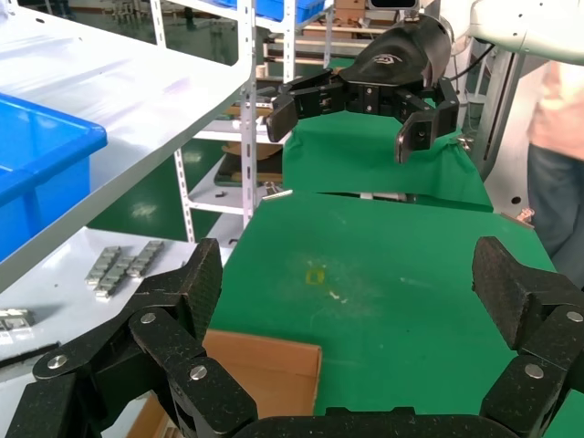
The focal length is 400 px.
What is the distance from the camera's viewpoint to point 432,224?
832 mm

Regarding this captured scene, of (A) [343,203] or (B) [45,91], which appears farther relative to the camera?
(A) [343,203]

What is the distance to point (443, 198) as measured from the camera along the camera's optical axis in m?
1.354

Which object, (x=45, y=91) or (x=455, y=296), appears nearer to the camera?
(x=45, y=91)

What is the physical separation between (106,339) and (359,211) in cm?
80.1

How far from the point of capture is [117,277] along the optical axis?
0.844 meters

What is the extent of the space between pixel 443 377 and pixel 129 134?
513 millimetres

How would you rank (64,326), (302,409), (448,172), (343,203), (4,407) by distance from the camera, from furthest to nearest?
(448,172), (343,203), (64,326), (4,407), (302,409)

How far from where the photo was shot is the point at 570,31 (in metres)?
0.480

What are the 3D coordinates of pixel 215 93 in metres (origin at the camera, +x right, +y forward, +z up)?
(-0.121, 0.649, 0.202)

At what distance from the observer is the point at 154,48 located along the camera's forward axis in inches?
29.08

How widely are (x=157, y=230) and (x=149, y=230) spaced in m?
0.043

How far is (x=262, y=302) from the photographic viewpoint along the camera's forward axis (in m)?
0.640

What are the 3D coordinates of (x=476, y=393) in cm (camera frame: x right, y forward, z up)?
(24.3, 50.1, -23.0)

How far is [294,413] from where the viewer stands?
480mm

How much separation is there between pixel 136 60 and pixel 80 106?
0.682 feet

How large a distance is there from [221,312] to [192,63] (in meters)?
0.446

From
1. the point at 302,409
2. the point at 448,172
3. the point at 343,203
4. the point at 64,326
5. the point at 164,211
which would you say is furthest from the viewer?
the point at 164,211

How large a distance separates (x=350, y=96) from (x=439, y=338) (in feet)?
1.319

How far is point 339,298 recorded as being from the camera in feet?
2.124

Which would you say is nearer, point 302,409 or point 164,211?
point 302,409

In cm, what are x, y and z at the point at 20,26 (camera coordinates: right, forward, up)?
(-46.4, 71.3, 33.0)

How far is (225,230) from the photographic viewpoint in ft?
6.881
